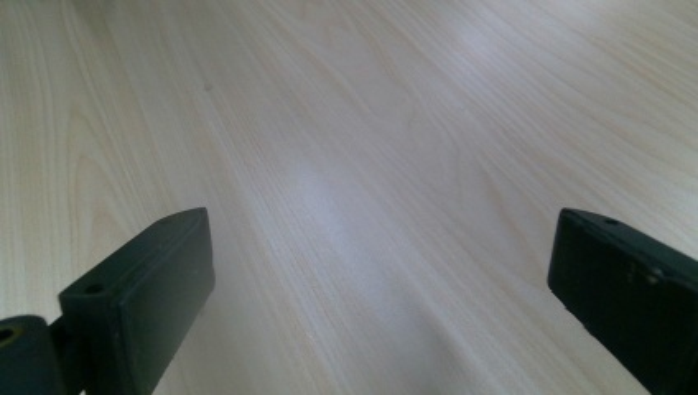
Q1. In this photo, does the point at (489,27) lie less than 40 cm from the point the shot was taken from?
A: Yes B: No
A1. A

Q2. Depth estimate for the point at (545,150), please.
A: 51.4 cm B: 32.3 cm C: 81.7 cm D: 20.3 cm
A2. D

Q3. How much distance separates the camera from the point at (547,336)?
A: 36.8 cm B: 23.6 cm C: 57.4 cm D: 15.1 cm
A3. D

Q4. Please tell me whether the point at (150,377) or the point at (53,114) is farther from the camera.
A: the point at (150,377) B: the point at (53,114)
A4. B

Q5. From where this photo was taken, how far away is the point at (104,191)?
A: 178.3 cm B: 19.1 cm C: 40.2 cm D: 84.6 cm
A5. B

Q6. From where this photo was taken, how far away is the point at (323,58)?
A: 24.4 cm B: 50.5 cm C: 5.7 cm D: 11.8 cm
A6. A

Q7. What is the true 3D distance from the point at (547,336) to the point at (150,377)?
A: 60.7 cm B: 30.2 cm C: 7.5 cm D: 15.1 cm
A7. D

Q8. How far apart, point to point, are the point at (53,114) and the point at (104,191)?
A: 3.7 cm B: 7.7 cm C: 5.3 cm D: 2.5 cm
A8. B

